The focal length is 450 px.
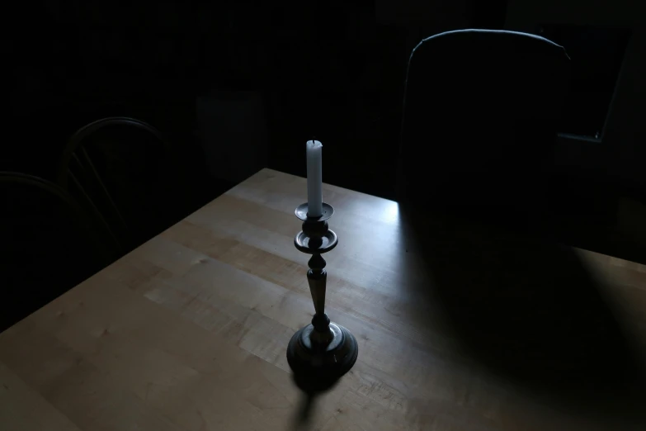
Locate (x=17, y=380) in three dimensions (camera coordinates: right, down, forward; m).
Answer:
(-0.47, 0.25, 0.68)

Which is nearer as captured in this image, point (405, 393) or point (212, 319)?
point (405, 393)

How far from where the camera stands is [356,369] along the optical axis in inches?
27.9

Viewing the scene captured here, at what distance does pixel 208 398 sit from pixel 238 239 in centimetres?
41

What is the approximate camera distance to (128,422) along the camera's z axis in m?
0.63

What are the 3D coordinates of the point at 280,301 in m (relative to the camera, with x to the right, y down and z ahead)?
(-0.08, 0.16, 0.84)

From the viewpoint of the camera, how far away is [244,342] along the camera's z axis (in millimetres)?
754

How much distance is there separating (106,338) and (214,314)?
180 mm

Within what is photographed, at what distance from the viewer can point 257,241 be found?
1.00 metres

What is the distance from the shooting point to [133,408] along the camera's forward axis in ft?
2.13

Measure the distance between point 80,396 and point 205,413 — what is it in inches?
7.6

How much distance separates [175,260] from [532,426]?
2.34 ft

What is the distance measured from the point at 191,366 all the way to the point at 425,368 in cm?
37

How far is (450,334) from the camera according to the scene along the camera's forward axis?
0.76 m

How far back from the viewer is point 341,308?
0.82 meters

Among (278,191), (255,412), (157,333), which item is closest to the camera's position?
(255,412)

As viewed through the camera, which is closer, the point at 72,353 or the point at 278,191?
the point at 72,353

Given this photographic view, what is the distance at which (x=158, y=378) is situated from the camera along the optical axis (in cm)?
69

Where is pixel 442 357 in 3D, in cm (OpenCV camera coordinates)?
(19, 23, 72)

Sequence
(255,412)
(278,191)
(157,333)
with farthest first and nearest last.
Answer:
(278,191)
(157,333)
(255,412)

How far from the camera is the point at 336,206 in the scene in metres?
1.12

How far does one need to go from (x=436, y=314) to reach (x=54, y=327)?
668 mm
